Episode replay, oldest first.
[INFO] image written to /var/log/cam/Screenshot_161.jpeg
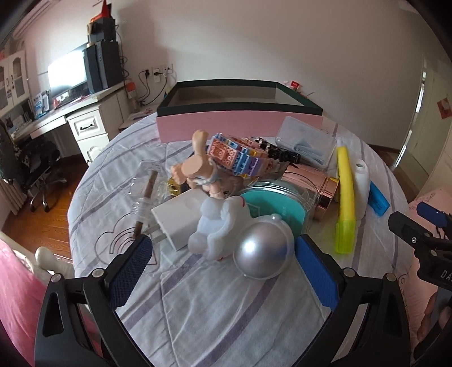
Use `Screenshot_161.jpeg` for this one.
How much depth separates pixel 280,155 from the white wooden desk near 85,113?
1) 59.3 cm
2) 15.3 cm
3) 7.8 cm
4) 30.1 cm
1
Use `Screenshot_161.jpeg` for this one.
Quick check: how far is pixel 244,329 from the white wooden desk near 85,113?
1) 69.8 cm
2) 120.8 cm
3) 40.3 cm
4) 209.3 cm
2
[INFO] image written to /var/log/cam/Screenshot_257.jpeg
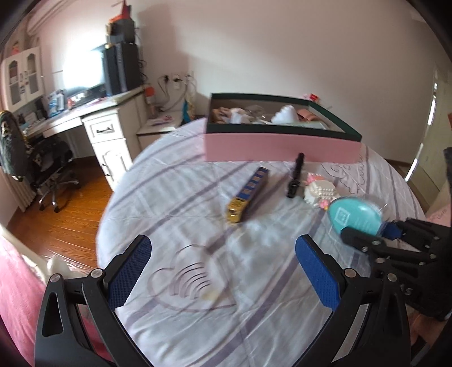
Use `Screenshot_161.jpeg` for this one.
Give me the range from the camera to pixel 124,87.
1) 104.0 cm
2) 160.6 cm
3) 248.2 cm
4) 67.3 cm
1
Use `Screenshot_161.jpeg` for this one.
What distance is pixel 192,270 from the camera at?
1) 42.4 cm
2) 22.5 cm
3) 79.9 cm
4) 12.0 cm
4
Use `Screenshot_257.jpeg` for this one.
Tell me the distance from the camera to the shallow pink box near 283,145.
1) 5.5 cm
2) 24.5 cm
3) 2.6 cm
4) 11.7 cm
2
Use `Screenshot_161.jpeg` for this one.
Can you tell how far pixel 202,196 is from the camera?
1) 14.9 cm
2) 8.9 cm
1
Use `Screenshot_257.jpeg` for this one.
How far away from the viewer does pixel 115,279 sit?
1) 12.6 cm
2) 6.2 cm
2
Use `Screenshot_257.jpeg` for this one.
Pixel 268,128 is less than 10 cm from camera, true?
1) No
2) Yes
1
